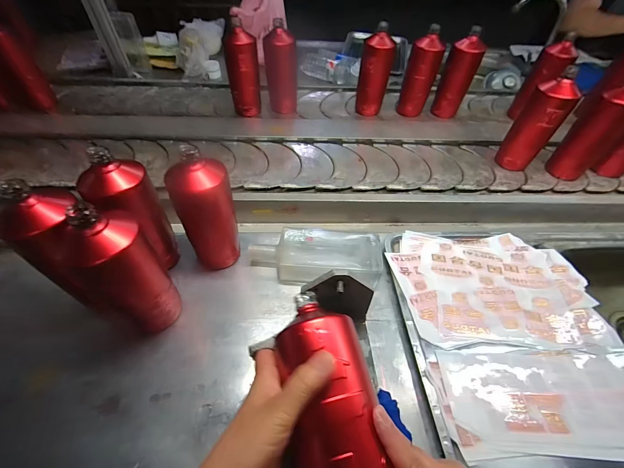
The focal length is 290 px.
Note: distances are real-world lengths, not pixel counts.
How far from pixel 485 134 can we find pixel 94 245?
87.5 centimetres

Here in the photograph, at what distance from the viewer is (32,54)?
4.063 ft

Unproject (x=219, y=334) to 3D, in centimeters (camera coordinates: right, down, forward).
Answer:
(-13.8, 15.1, 42.7)

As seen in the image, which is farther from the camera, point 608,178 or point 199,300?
point 608,178

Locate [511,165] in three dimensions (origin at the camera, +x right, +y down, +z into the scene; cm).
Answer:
(48.3, -16.6, 69.1)

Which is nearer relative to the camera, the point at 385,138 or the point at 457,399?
the point at 457,399

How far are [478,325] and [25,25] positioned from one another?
6.281 ft

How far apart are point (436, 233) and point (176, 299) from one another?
47.8 cm

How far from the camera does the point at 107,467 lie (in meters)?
0.319

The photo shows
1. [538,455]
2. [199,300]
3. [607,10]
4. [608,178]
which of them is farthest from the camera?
[607,10]

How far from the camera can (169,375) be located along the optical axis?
0.386 metres

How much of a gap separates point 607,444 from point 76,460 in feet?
2.055

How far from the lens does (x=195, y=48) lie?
0.998 metres

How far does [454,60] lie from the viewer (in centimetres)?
76.1

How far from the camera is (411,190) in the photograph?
63.1cm

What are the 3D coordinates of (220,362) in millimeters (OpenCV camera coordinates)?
(-128, 181, 400)

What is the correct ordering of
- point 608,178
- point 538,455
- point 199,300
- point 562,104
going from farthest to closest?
point 608,178
point 562,104
point 199,300
point 538,455

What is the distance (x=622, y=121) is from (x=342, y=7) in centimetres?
133.2

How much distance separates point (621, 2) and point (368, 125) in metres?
1.559

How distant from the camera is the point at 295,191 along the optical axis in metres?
0.621

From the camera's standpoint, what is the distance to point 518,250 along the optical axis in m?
0.549

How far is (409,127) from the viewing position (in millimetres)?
806
